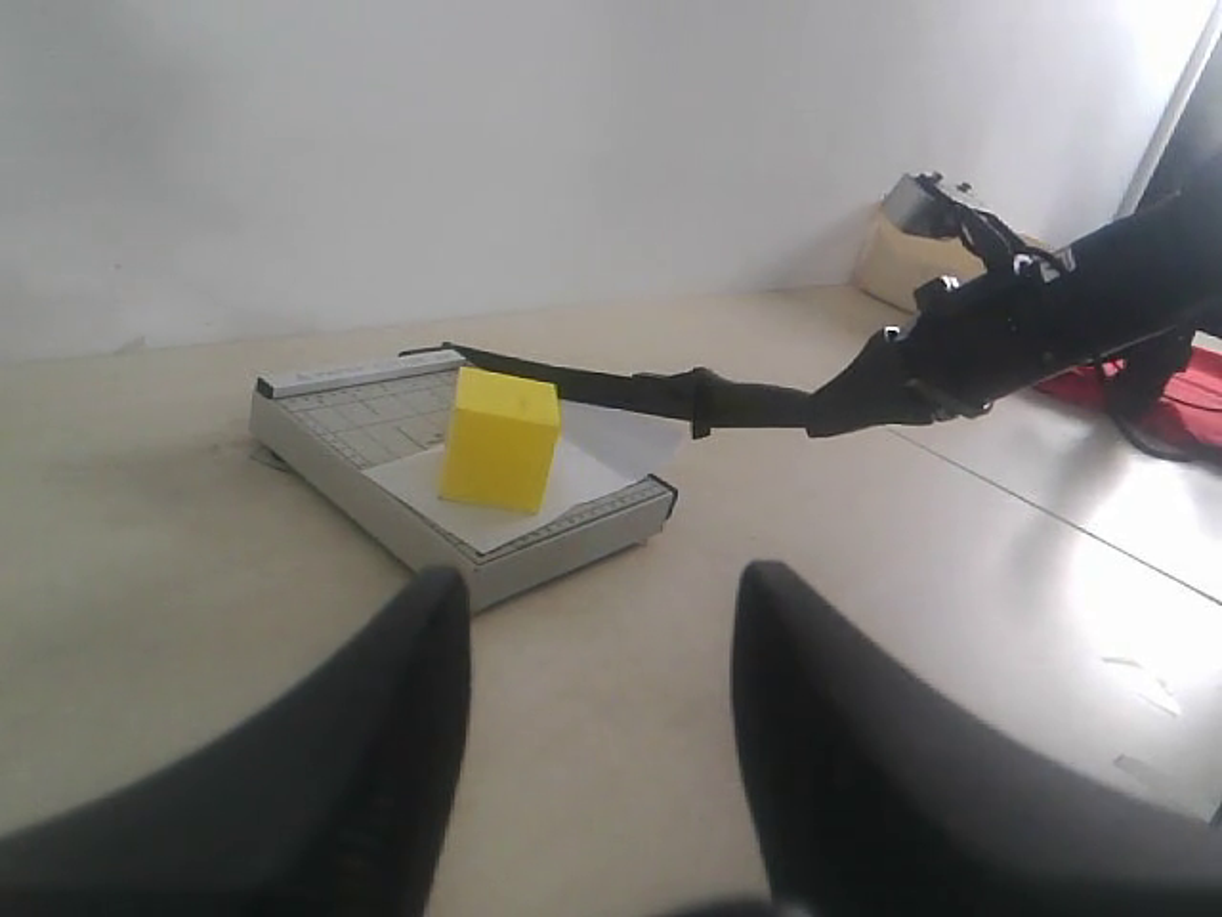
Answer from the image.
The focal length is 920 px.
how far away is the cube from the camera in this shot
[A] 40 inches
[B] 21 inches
B
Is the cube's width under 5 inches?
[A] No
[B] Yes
B
